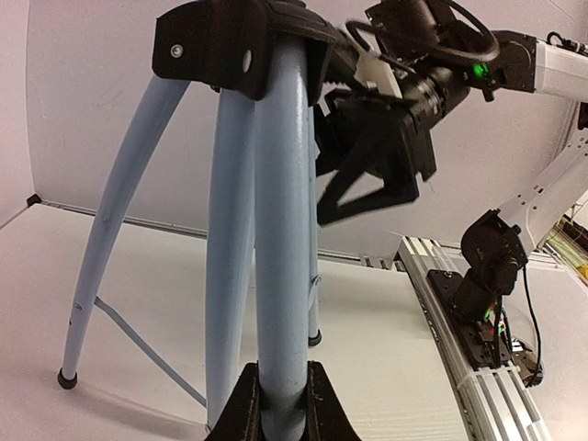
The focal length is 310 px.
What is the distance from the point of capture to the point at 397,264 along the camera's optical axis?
0.564 m

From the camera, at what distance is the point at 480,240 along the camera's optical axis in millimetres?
346

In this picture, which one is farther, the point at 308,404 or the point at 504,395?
the point at 504,395

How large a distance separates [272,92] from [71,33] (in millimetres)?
546

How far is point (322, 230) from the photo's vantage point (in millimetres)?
542

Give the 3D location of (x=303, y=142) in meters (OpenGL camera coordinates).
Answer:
(0.004, 0.017, -0.072)

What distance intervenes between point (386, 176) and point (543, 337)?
45.6 cm

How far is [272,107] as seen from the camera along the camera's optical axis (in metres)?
0.070

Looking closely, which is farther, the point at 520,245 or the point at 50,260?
the point at 50,260

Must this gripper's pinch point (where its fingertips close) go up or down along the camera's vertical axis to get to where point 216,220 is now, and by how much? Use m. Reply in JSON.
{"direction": "up", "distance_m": 0.051}

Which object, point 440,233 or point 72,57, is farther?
point 440,233

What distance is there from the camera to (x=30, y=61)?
1.280 feet

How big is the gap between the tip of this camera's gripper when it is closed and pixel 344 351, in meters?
0.278

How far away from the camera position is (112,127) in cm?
45.9

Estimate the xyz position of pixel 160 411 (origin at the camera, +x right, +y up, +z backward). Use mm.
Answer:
(-114, -179, -233)

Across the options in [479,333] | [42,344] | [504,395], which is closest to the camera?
[42,344]

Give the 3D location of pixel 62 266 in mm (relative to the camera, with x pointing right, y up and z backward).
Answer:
(-311, -73, -360)

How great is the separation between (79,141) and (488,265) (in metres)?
0.660

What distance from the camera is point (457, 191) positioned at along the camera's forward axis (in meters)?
0.521

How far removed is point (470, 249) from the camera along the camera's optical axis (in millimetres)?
356

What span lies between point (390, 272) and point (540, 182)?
0.281 meters

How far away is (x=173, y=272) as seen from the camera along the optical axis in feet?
1.337

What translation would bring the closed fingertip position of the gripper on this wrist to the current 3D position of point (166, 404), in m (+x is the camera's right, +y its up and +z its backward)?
(-0.110, -0.123, -0.148)

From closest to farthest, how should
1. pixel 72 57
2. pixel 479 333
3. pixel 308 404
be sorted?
1. pixel 308 404
2. pixel 479 333
3. pixel 72 57

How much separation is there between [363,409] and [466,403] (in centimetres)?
13.3

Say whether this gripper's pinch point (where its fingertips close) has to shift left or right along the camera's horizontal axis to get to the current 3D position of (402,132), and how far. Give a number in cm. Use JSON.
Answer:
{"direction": "right", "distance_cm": 7.4}

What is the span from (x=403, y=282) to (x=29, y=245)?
1.987ft
